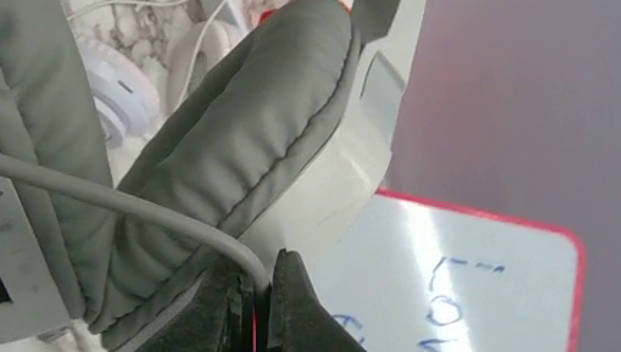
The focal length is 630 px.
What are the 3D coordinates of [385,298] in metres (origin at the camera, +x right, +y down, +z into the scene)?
(0.066, 0.107, 0.548)

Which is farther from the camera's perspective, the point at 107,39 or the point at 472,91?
the point at 472,91

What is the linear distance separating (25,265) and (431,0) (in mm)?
618

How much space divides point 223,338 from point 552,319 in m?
0.521

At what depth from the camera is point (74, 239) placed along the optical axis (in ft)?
0.501

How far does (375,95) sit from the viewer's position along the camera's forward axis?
0.564 ft

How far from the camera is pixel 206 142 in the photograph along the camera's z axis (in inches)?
5.85

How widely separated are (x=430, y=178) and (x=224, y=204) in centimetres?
60.4

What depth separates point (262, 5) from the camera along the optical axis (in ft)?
1.975

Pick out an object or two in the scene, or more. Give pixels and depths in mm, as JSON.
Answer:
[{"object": "padded cups", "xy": [245, 154], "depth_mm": 146}]

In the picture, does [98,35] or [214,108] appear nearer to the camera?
[214,108]

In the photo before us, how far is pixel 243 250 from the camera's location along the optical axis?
0.127 meters

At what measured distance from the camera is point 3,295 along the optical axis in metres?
0.154

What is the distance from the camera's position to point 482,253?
0.561 metres

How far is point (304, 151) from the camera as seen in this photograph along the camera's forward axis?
150 mm

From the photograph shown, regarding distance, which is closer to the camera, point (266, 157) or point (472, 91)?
point (266, 157)

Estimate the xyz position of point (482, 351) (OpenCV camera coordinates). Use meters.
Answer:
(0.148, 0.151, 0.540)

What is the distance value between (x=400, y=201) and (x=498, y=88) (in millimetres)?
184
